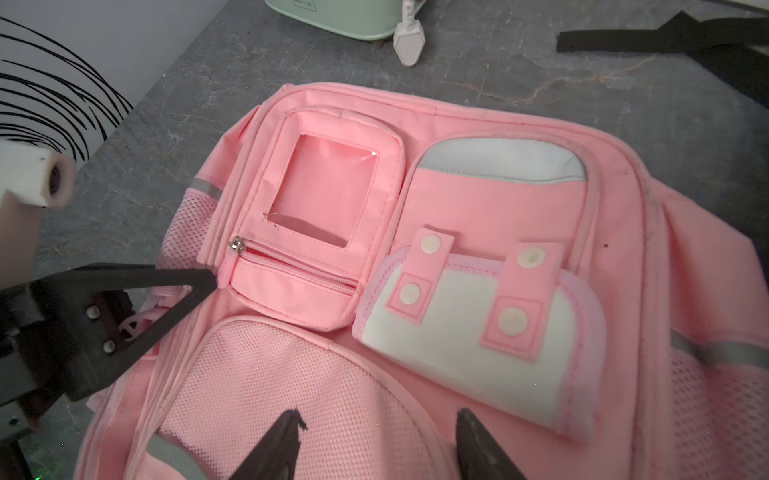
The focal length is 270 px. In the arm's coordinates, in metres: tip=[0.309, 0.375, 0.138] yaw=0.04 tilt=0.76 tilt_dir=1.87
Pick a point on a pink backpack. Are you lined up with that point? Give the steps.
Pink backpack: at (449, 257)
Where the gripper would land if it went straight down: (406, 363)
Gap right in the image ≈ 0.028 m
Gap up in the image ≈ 0.060 m
Image right, in the arm's axes = (cos(yaw), sin(yaw)) = (cos(0.04), sin(0.04)) = (0.999, 0.040)
Image up, in the arm's axes = (-sin(yaw), cos(yaw)) = (-0.040, 0.999)
Move = gap right × image right + gap up × image up = 0.028 × (0.999, 0.040) + 0.060 × (-0.040, 0.999) = (0.026, 0.061) m
Goal = tip + move = (0.309, 0.375) + (0.026, 0.061) = (0.335, 0.436) m
Distance to move = √(0.026² + 0.061²) = 0.066 m
Lined up (within 0.02 m)? 0.066 ≥ 0.02, so no
